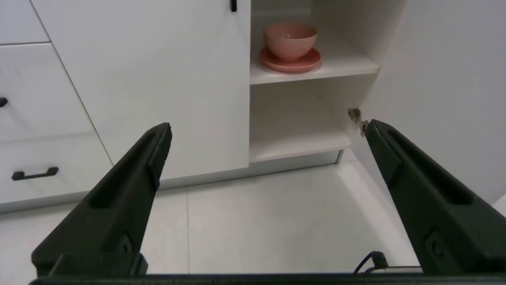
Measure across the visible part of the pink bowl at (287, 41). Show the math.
True size: about 13.0 cm
Opposite edges: (266, 41), (315, 41)
Size in pixels = 315 - 266 = 49 px
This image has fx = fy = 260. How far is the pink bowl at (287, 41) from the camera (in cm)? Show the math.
Depth = focal length * true size / size in pixels = 260 * 13.0 / 49 = 69.0 cm
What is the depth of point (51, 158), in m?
0.666
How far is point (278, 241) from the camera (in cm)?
76.3
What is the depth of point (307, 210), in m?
0.847
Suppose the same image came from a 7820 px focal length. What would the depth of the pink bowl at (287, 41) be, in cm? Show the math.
Depth = focal length * true size / size in pixels = 7820 * 13.0 / 49 = 2074.7 cm
